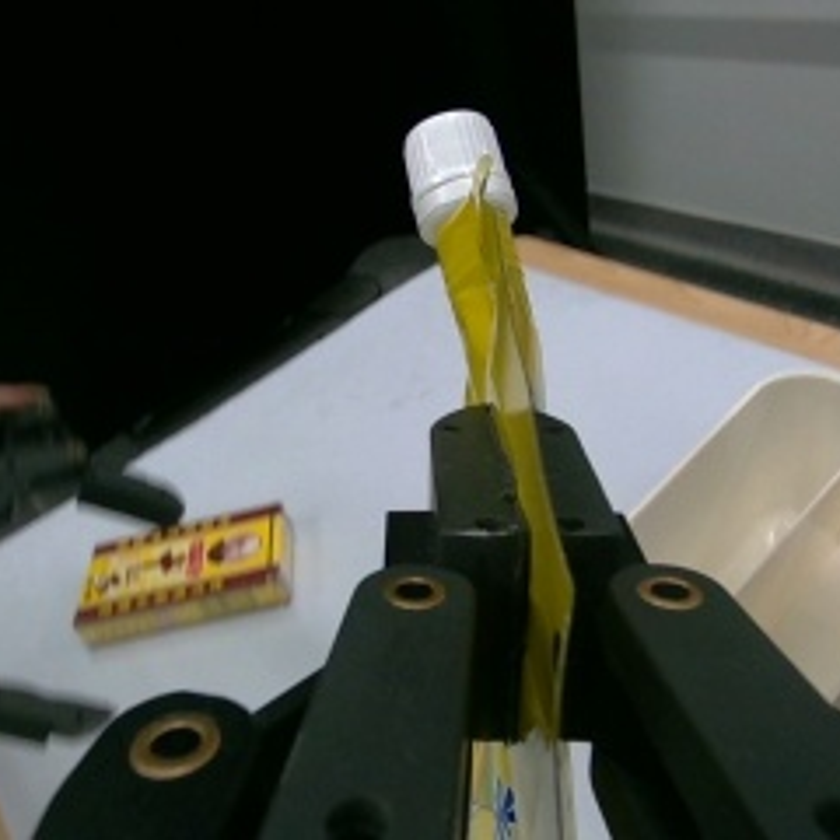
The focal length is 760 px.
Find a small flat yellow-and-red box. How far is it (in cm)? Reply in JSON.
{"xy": [187, 565], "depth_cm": 43.3}
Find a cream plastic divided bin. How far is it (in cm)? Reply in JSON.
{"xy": [810, 526], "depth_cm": 32.4}
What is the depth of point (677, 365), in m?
0.499
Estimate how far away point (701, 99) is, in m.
1.489
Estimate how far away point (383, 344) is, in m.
0.601
